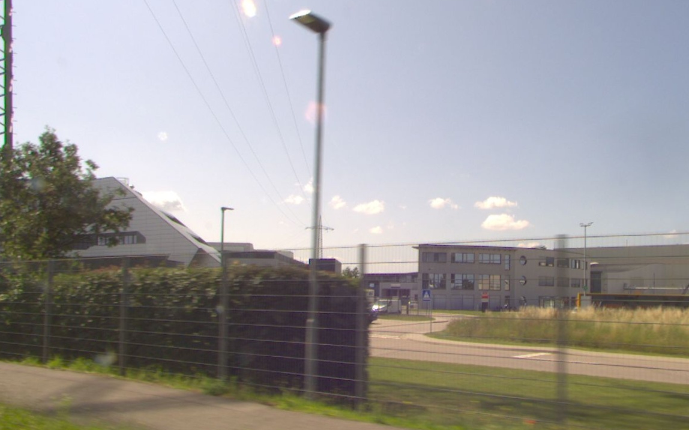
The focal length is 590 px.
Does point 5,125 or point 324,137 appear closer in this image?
point 324,137

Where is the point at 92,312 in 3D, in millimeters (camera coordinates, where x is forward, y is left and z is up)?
(11810, 4851, -1846)

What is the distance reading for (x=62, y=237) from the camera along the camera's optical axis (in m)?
16.4

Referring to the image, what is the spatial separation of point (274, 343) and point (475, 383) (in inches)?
264

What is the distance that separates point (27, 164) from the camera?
626 inches

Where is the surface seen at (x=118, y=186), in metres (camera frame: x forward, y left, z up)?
(18.06, 6.53, 0.74)

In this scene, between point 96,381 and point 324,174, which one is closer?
point 324,174

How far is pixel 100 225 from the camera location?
55.3 ft

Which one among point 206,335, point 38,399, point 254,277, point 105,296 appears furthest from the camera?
point 105,296

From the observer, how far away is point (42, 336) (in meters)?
12.8

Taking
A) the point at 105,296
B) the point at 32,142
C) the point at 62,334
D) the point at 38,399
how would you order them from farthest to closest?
1. the point at 32,142
2. the point at 62,334
3. the point at 105,296
4. the point at 38,399

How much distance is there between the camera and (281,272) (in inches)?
363

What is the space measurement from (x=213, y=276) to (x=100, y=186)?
7.26 metres

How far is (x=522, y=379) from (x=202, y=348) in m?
9.01

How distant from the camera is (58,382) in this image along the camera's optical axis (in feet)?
29.8

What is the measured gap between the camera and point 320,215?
806 centimetres

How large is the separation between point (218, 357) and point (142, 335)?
2.01 m

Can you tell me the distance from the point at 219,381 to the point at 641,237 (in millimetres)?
5858

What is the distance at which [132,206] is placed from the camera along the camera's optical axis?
718 inches

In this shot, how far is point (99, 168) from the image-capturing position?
17284mm

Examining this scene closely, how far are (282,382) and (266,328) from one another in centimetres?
90

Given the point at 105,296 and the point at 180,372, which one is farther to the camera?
the point at 105,296

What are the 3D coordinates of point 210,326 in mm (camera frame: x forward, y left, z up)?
(9599, 2132, -1741)
